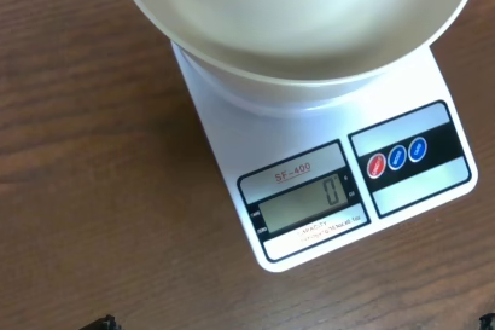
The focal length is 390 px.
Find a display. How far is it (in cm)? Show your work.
Location: (318, 197)
Edge pixels: (264, 218), (342, 188)
Size in the image = √((342 − 264)² + (218 − 188)²) = 84 px
True size ≈ 5.1 cm
Depth = focal length × true size / size in the image = 390 × 5.1 / 84 = 23.7 cm
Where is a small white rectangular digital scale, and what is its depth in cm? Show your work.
Location: (339, 169)
Edge pixels: (218, 162), (440, 74)
Size in the image = √((440 − 218)² + (162 − 74)²) = 239 px
True size ≈ 15.0 cm
Depth = focal length × true size / size in the image = 390 × 15.0 / 239 = 24.5 cm
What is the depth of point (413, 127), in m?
0.245
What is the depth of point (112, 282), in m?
0.242
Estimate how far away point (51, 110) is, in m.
0.249
